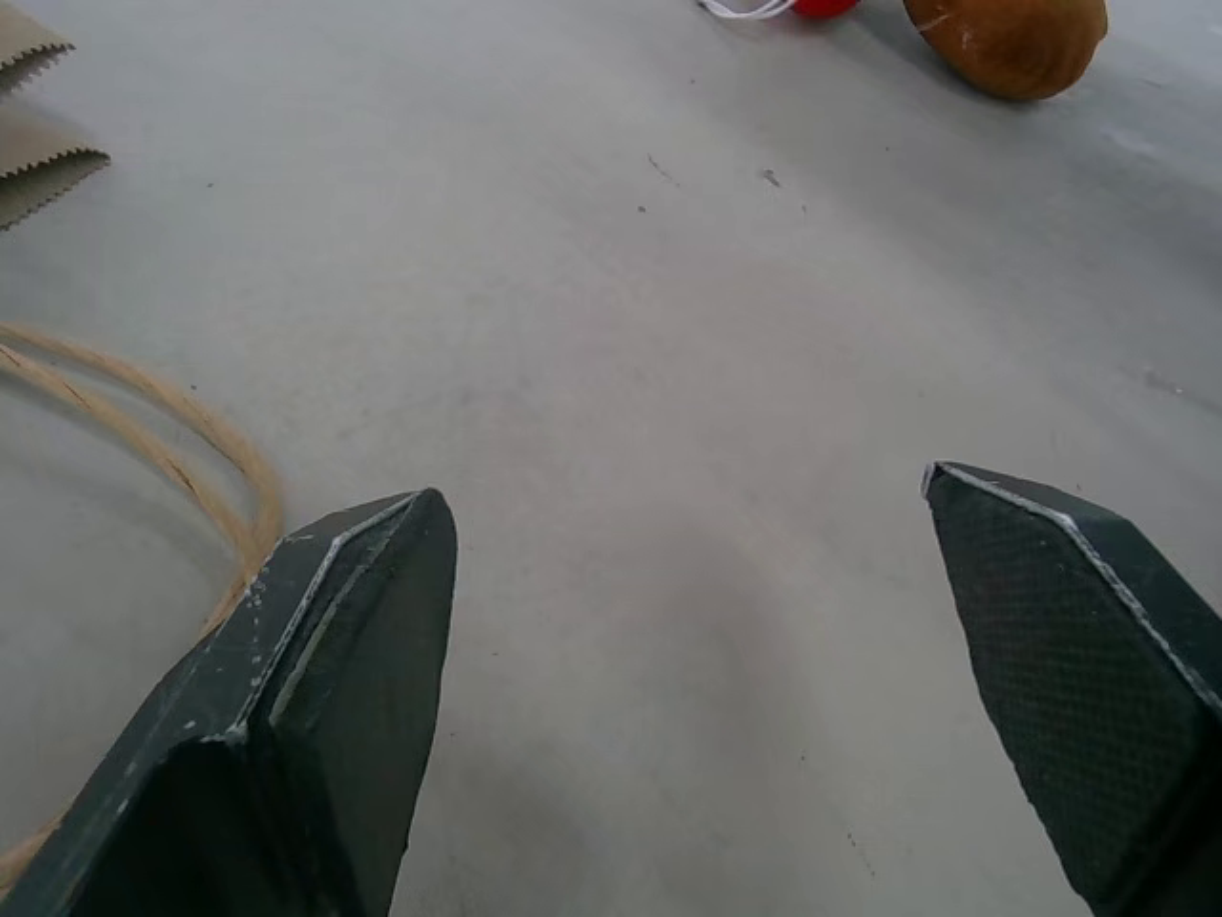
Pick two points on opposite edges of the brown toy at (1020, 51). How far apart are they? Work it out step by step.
Actual size ≈ 5.9 cm
Opposite edges: (932, 51), (1095, 51)
Size in the image = 1095 - 932 = 163 px
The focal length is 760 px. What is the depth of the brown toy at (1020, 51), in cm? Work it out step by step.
Depth = focal length * actual size / size in the image = 760 * 5.9 / 163 = 27.5 cm
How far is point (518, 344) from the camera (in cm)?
15.7
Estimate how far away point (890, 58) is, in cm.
30.2
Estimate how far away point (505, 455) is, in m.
0.14
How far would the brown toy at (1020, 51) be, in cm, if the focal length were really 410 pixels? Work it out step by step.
Depth = focal length * actual size / size in the image = 410 * 5.9 / 163 = 14.8 cm
